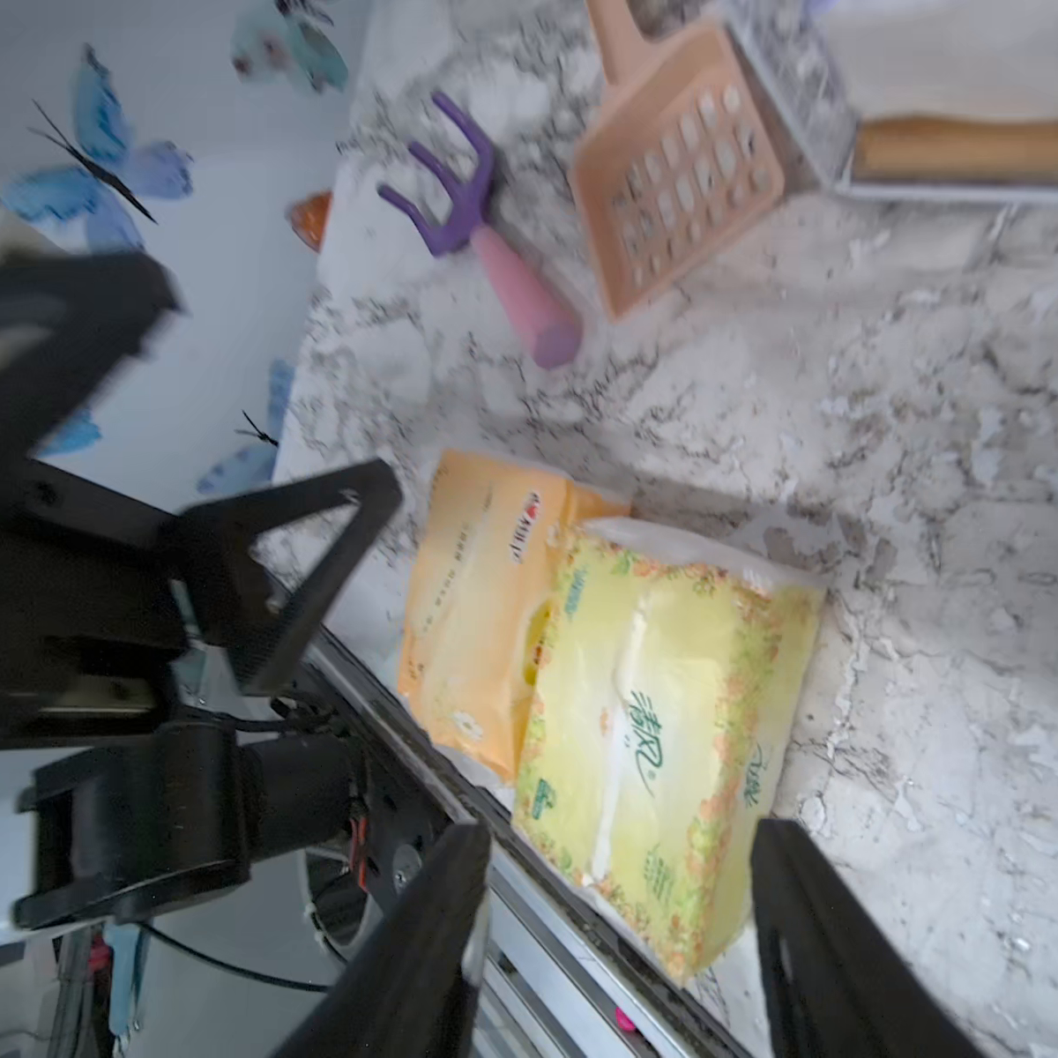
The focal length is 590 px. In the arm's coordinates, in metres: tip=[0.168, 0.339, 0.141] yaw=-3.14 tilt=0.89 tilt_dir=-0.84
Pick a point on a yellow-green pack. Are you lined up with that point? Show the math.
Yellow-green pack: pixel (662, 714)
Going straight down, the gripper lands at: (864, 742)
Error right in the image ≈ -0.048 m
Error up in the image ≈ 0.009 m
Image right, in the arm's axes = (cos(yaw), sin(yaw)) = (cos(-3.14), sin(-3.14)) = (-1.000, -0.002)
Image up, in the arm's axes = (-sin(yaw), cos(yaw)) = (0.002, -1.000)
Move = error right × image right + error up × image up = -0.048 × (-1.000, -0.002) + 0.009 × (0.002, -1.000) = (0.048, -0.009) m
Goal = tip + move = (0.168, 0.339) + (0.048, -0.009) = (0.216, 0.330) m
Distance to move = √(0.048² + (-0.009)²) = 0.049 m
Lined up (within 0.02 m)? 0.049 ≥ 0.02, so no
